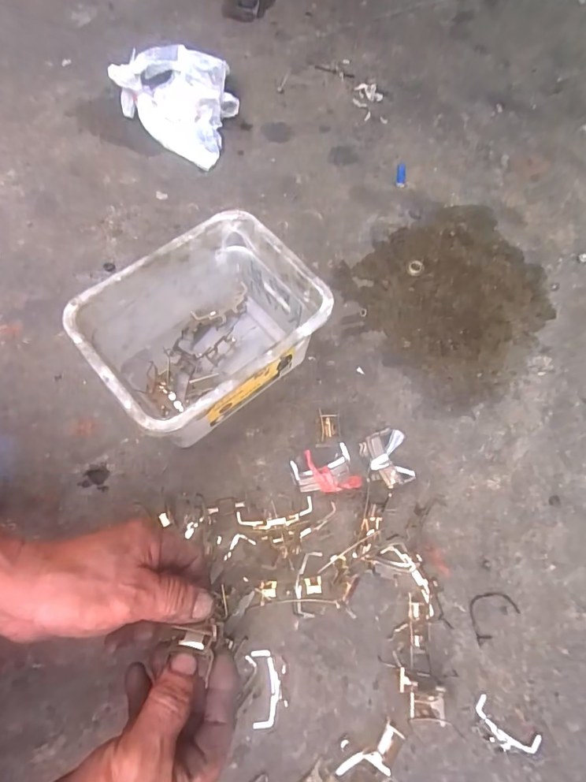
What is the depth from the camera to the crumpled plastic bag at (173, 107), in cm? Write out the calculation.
Edges: (107, 69), (221, 136)
Real size across the view ≈ 17.3 cm
Size in the image = √((221 − 107)² + (136 − 69)²) = 132 px
Focal length ≈ 450 px
Distance = focal length × real size / size in the image = 450 × 17.3 / 132 = 59.0 cm
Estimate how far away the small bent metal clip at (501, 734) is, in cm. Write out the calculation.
Edges: (475, 706), (538, 751)
Real size across the view ≈ 6.3 cm
Size in the image = √((538 − 475)² + (751 − 706)²) = 77 px
Distance = focal length × real size / size in the image = 450 × 6.3 / 77 = 36.8 cm
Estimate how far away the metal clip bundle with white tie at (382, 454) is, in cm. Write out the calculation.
Edges: (377, 431), (396, 487)
Real size across the view ≈ 5.6 cm
Size in the image = √((396 − 377)² + (487 − 431)²) = 59 px
Distance = focal length × real size / size in the image = 450 × 5.6 / 59 = 42.7 cm
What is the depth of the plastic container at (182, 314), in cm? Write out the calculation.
Edges: (110, 391), (294, 252)
Real size across the view ≈ 21.4 cm
Size in the image = √((294 − 110)² + (391 − 252)²) = 231 px
Distance = focal length × real size / size in the image = 450 × 21.4 / 231 = 41.7 cm
